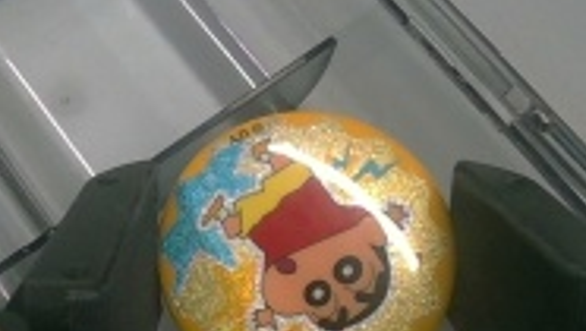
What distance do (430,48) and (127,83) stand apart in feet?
0.219

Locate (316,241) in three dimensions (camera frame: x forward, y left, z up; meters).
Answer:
(0.084, -0.003, -0.009)

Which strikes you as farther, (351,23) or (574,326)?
(351,23)

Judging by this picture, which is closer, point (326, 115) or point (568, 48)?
point (326, 115)

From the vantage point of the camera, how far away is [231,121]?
0.137 m

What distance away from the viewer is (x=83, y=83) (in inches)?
5.37

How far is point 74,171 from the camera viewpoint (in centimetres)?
13.0

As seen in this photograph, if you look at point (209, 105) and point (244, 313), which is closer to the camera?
point (244, 313)

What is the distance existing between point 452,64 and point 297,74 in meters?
0.042

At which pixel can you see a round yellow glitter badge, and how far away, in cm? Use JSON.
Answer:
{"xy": [307, 272], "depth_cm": 8.4}

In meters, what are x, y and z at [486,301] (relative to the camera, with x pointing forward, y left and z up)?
(0.085, -0.023, -0.016)

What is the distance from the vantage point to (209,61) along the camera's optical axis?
143 mm

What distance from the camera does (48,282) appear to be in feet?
0.220

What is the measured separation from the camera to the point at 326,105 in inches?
5.66

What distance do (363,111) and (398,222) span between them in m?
0.063

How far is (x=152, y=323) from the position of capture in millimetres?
87

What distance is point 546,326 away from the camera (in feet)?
0.242
